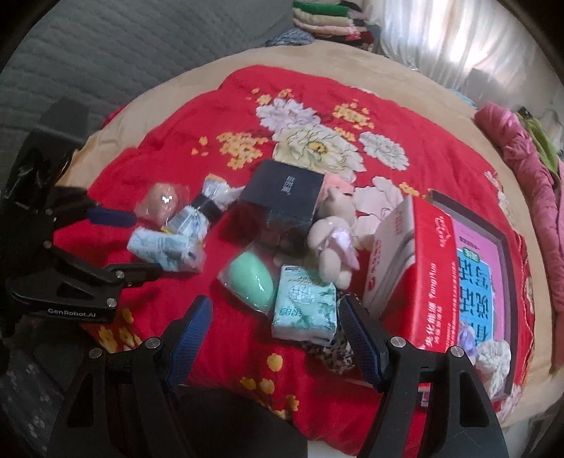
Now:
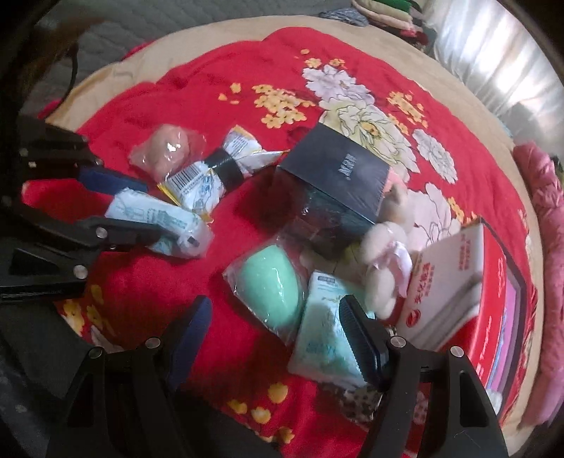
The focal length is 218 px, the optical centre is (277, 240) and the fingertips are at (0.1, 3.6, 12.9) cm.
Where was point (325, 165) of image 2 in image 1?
[272, 189]
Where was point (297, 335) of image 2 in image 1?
[274, 309]
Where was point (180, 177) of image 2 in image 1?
[176, 220]
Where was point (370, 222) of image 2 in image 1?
[311, 220]
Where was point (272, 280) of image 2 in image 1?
[251, 274]
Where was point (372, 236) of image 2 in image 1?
[315, 229]
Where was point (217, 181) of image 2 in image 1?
[203, 217]
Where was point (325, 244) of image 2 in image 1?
[287, 245]
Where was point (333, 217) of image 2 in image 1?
[285, 224]
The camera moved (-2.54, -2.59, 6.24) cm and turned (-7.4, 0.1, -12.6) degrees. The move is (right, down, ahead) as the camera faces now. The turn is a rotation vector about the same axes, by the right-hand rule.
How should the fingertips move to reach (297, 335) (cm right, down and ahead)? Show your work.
Match in image 1: (274, 309)
Lens distortion: too large to triangulate
Depth by eye ≈ 12.3 cm
Right of the camera ≈ 1.2 cm
Down from the camera ≈ 5.8 cm
Offset = (right, down, depth) - fingertips = (1.2, 5.8, 12.3) - (0.1, 3.6, 12.9) = (1.1, 2.2, -0.6) cm
Would closing now pinch that exact spot? no
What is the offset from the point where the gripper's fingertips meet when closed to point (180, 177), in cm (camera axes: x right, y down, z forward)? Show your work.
Match in image 1: (176, 220)
Lens distortion: too large to triangulate
Depth by eye ≈ 16.1 cm
Right of the camera ≈ -8.0 cm
Down from the camera ≈ -5.2 cm
Offset = (right, down, depth) - fingertips = (-8.0, -5.2, 16.1) - (0.1, 3.6, 12.9) = (-8.1, -8.8, 3.2) cm
Would closing now pinch that exact spot? no
